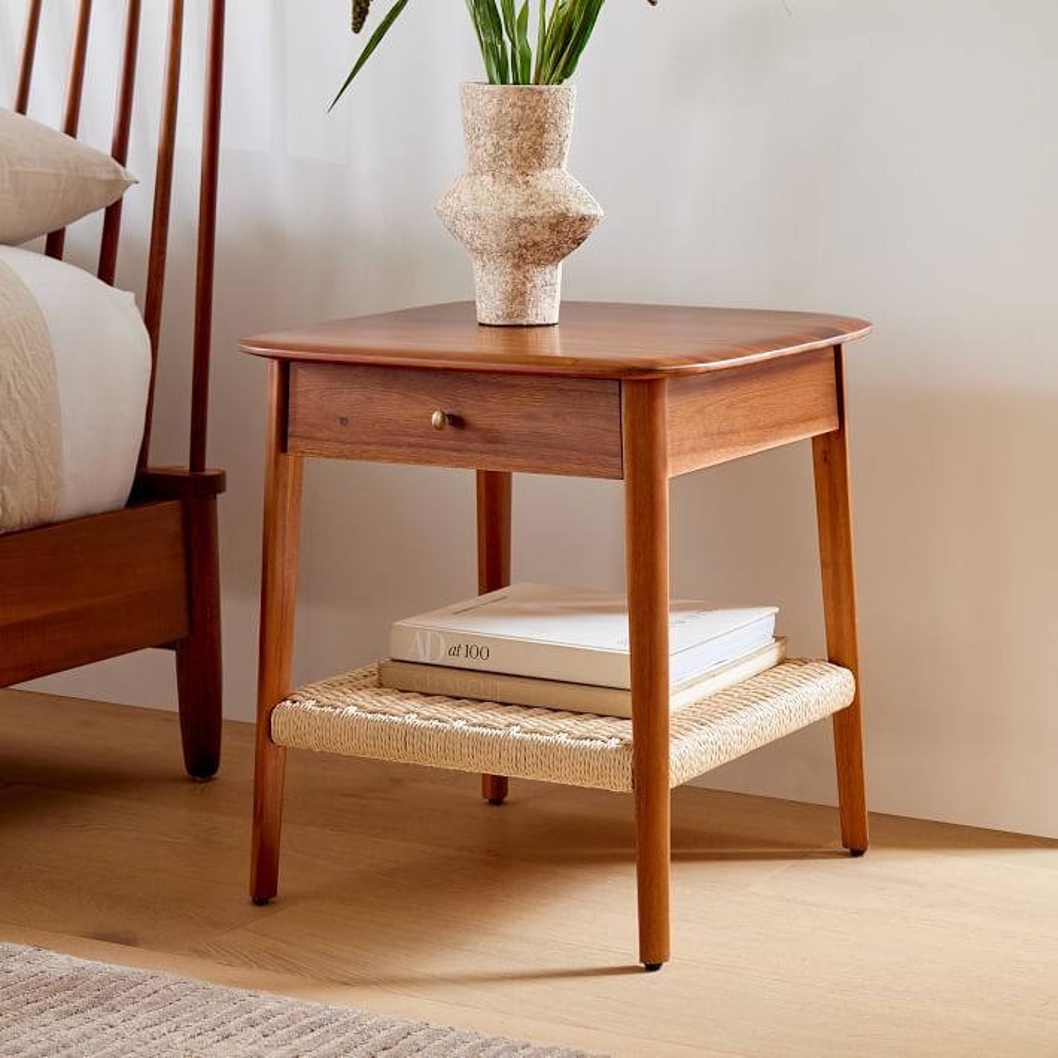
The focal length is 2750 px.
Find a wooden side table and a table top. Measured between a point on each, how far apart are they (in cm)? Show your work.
Wooden side table: at (568, 429), depth ≈ 244.8 cm
Table top: at (566, 341), depth ≈ 252.2 cm
Difference in the image plane ≈ 8.3 cm
Depth difference = 252.2 - 244.8 = 7.4 cm
Straight-line distance = sqrt(difference in the image plane^2 + depth difference^2) = sqrt(8.3^2 + 7.4^2) = 11.1 cm
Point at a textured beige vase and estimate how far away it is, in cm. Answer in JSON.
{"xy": [517, 198], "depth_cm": 262.4}
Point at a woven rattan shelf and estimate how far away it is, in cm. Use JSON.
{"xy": [553, 732], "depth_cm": 249.2}
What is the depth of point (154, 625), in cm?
297.5
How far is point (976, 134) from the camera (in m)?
2.808
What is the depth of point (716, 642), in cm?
264.3
